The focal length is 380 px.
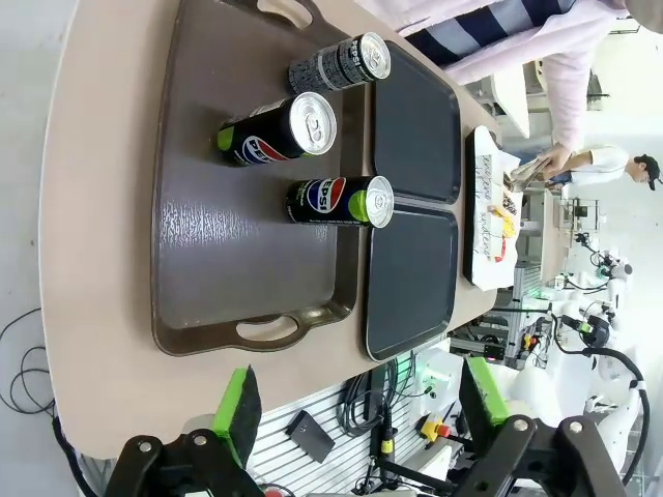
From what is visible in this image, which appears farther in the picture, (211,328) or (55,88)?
(211,328)

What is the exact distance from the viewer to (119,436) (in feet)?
0.959

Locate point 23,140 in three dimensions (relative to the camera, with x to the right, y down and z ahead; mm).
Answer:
(-852, -314, 753)

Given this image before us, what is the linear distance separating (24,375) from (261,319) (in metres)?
0.930

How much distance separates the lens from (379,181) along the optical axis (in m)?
0.362

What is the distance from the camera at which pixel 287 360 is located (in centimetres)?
45.2

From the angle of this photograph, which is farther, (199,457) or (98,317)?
(98,317)

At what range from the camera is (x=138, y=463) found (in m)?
0.084

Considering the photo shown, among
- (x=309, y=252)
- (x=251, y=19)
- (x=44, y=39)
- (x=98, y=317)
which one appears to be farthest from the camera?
(x=44, y=39)

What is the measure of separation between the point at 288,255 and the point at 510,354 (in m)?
2.576

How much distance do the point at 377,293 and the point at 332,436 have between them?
1.330 ft

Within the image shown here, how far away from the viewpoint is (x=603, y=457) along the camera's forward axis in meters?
0.069

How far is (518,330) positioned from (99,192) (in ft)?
8.992

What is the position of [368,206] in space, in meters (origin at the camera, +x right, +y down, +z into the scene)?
(0.035, -0.045, 0.352)

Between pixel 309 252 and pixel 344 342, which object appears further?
pixel 344 342

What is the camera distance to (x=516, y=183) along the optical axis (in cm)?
101.1

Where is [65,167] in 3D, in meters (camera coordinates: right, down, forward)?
(-0.216, -0.070, 0.247)

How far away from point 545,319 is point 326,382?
2.588 m

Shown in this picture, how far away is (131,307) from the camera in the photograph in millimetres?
302

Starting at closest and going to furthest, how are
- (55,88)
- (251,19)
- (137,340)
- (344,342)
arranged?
1. (55,88)
2. (137,340)
3. (251,19)
4. (344,342)

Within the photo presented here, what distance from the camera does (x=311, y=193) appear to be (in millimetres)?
391

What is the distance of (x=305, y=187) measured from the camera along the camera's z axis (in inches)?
15.86

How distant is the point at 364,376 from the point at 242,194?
0.569m
